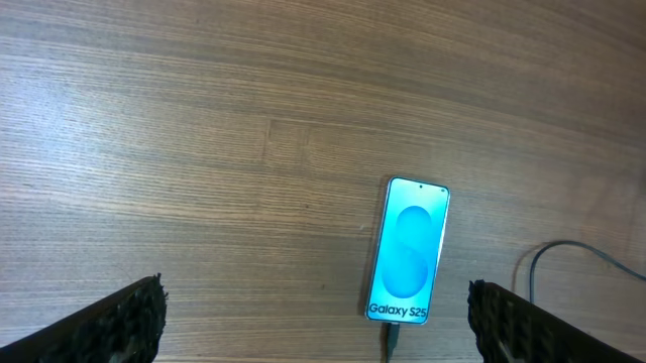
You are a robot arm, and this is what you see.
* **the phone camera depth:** 0.334 metres
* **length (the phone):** 0.144 metres
